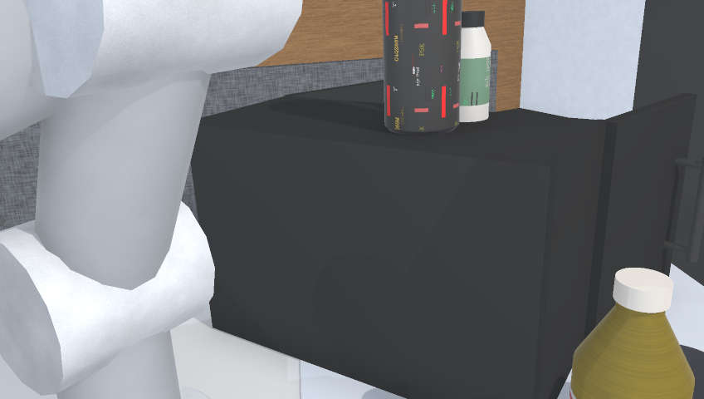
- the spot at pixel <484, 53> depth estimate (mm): 533
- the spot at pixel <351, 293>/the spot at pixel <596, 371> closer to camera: spot at pixel <596, 371>
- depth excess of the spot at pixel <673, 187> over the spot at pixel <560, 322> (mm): 156
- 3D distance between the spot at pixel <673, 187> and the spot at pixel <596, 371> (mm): 392
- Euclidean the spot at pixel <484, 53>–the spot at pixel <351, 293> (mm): 246
